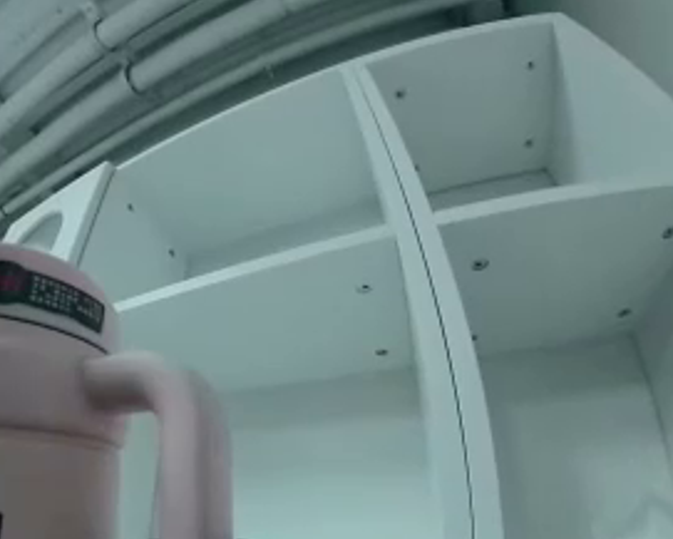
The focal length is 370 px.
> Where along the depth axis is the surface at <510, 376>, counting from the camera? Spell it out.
forty-two centimetres
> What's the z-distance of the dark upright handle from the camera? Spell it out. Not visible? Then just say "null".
null
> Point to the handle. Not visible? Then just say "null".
<194, 507>
